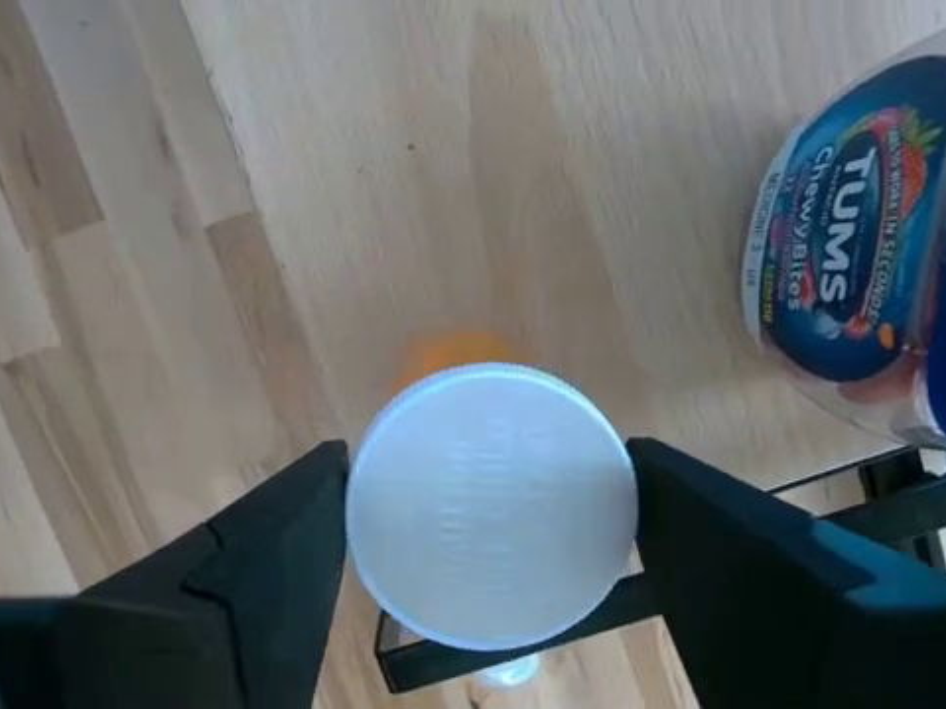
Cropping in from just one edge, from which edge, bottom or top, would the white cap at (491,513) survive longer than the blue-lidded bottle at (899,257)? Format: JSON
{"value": "top"}

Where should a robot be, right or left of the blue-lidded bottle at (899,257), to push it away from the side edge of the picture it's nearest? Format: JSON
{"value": "right"}

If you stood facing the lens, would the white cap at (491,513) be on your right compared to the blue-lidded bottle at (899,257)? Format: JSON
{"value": "yes"}

